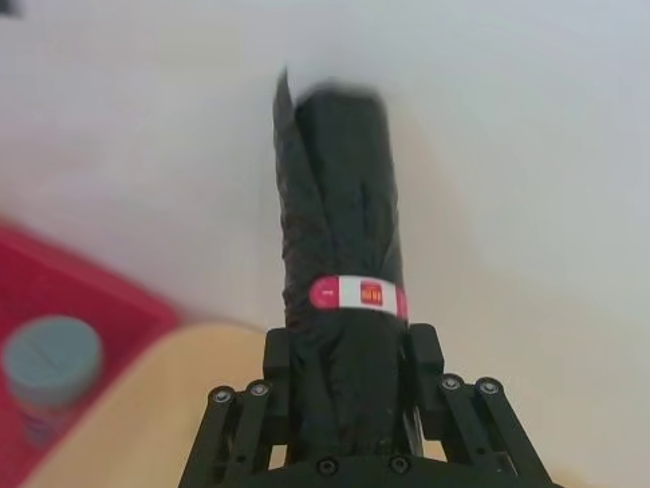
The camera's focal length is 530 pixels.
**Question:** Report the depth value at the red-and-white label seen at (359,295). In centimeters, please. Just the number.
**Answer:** 16.0

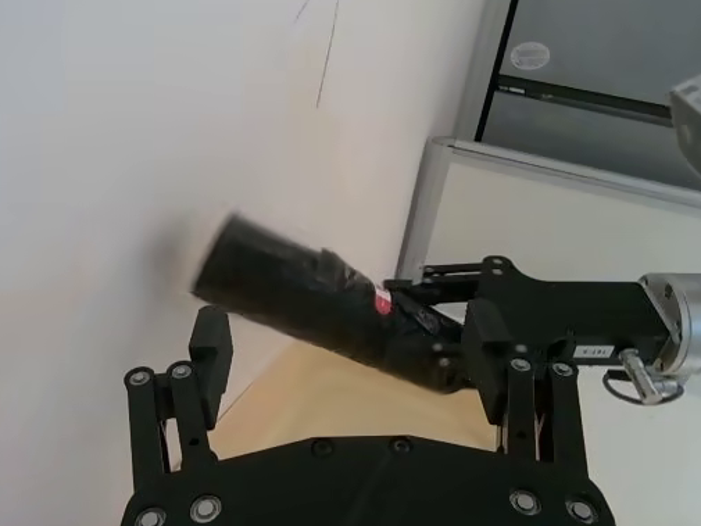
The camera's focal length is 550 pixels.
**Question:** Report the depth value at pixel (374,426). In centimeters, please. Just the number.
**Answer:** 58.6

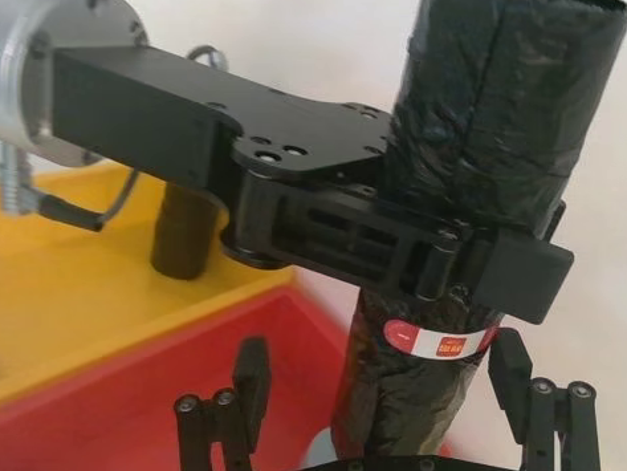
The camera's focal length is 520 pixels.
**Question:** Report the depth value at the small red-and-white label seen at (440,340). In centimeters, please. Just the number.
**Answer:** 13.5

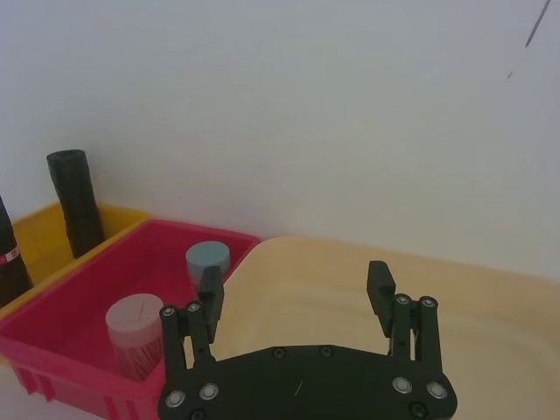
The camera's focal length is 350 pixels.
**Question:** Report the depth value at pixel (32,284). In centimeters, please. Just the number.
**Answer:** 46.0

